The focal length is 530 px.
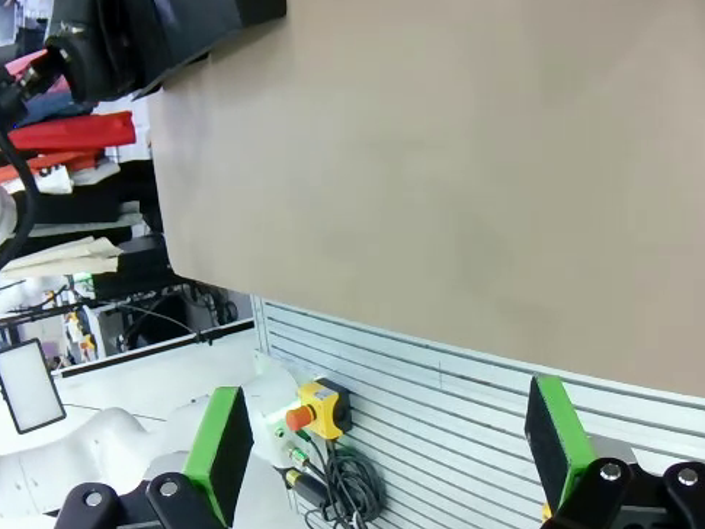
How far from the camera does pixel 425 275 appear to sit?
18.90 inches

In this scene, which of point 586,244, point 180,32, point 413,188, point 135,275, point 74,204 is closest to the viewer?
point 586,244

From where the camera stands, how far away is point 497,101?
377 millimetres

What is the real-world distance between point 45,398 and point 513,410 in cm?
96.3

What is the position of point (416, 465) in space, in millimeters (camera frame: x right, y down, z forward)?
(97, 315, 780)

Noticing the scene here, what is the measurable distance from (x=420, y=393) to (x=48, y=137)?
1.690 meters

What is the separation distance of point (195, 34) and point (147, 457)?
0.636 meters

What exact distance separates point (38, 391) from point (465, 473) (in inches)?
35.60

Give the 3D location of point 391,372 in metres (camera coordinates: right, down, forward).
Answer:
(0.058, 0.162, 0.777)

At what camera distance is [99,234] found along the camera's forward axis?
6.334ft

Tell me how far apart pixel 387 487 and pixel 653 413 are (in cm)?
52.3

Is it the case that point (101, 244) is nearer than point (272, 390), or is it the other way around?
point (272, 390)

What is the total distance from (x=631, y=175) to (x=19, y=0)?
7.602 metres

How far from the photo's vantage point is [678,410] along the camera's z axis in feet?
1.423

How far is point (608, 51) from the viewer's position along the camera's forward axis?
11.73 inches

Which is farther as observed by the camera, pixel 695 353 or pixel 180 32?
pixel 180 32

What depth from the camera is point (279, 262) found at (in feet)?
2.234

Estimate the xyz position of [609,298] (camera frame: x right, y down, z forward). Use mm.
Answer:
(180, 26, 340)

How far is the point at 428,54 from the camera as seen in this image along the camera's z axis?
1.370ft

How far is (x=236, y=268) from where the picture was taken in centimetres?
79.0

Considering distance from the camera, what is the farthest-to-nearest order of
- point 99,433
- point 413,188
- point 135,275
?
point 135,275 > point 99,433 > point 413,188

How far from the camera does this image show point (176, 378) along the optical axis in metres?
1.182
